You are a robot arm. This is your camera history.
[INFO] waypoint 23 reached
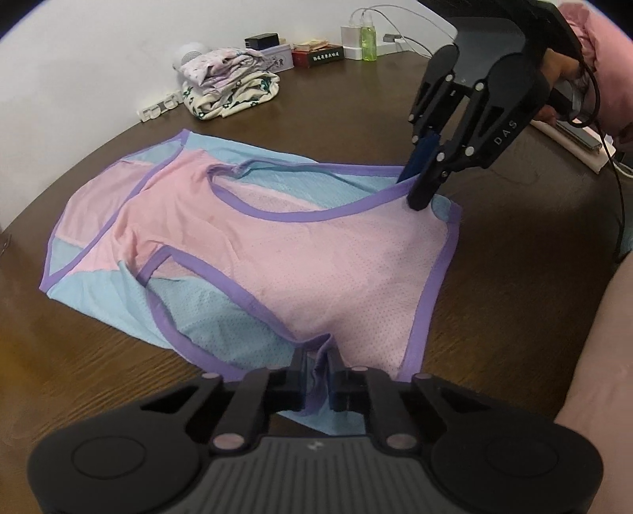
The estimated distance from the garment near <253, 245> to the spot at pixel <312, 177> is 0.094 meters.
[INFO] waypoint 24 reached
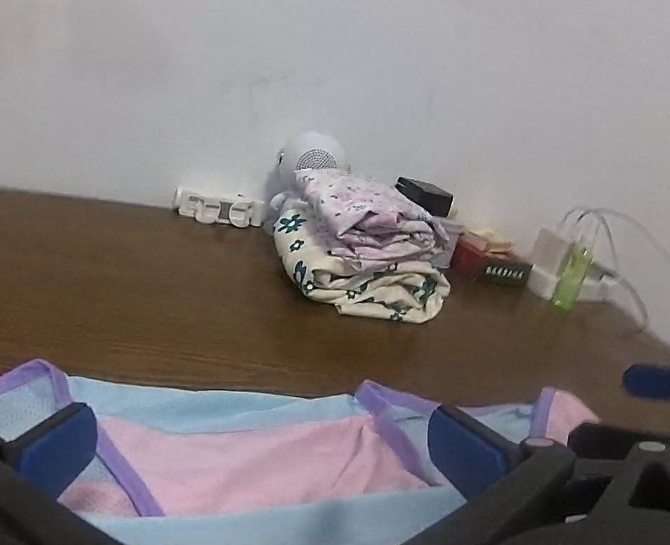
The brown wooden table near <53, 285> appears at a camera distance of 0.361 meters.
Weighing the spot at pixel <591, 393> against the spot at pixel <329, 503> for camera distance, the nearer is the spot at pixel <329, 503>.
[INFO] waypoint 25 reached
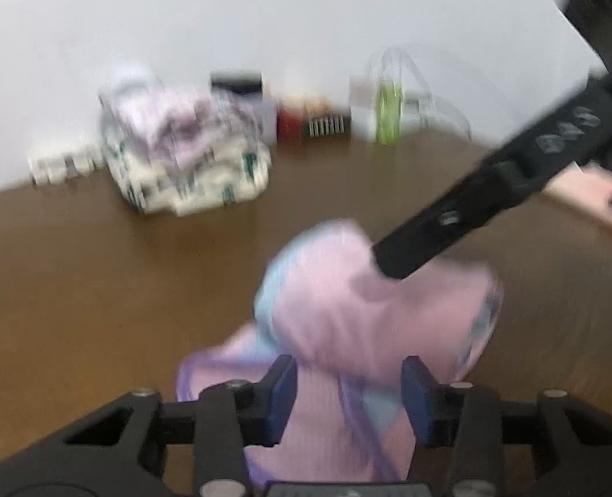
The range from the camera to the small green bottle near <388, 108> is 0.634 meters.
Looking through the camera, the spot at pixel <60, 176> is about 0.487 meters away.
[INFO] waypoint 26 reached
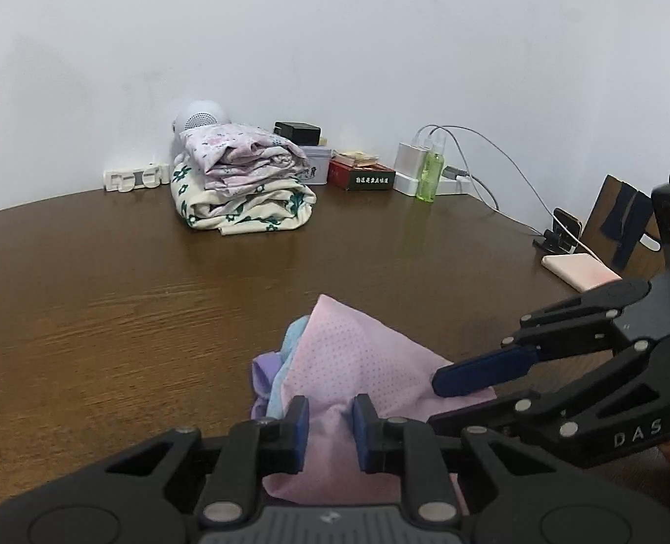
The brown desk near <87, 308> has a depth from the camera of 0.234 meters.
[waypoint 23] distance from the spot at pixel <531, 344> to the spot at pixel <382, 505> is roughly 0.183 meters
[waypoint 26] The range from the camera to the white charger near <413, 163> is 0.624 meters.
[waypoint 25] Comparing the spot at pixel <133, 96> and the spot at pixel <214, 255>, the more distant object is the spot at pixel <133, 96>.
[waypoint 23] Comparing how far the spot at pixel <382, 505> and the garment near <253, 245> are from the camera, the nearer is the spot at pixel <382, 505>.
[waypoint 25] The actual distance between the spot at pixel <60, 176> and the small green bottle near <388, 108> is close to 0.485 meters.
